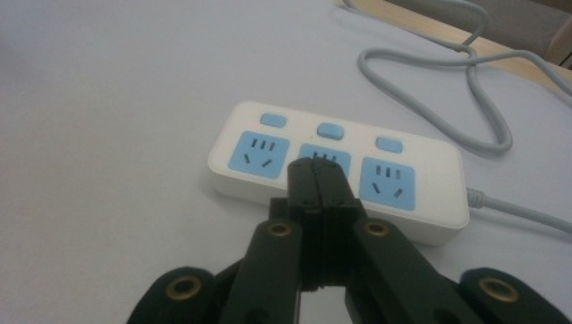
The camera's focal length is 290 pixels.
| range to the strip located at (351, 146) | 0.202 meters |
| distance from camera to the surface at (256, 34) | 0.331 meters |
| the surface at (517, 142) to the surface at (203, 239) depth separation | 0.063 meters |
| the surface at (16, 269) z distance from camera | 0.172 meters |
